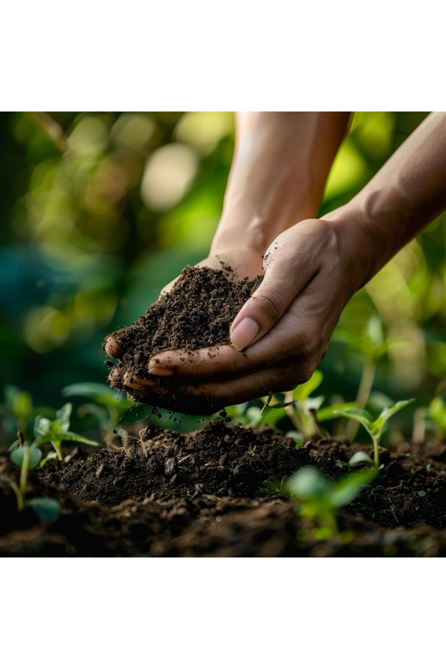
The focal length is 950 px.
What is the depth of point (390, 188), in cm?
87.8
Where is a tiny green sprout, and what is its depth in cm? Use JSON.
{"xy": [326, 495], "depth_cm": 69.5}
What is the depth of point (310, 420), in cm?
98.6
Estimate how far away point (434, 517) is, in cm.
82.0
